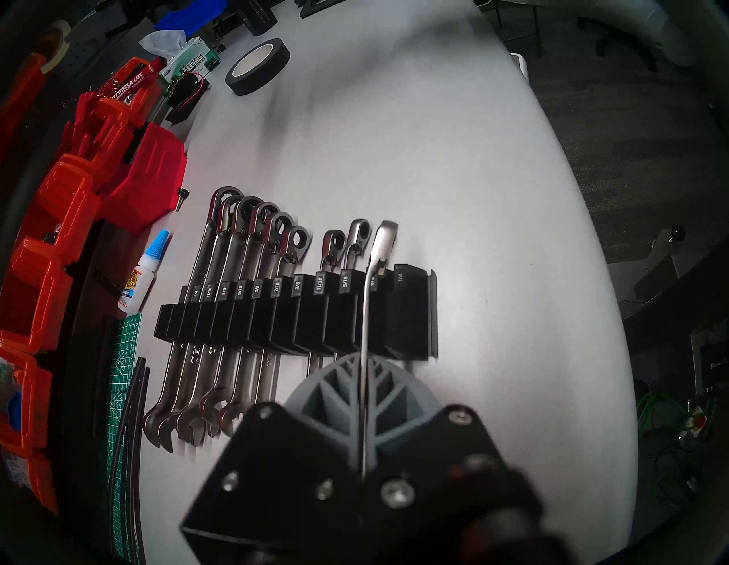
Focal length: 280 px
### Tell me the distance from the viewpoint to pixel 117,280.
Approximately 35.5 cm

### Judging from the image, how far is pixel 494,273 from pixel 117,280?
Approximately 48.1 cm

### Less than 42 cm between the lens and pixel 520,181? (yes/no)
Yes

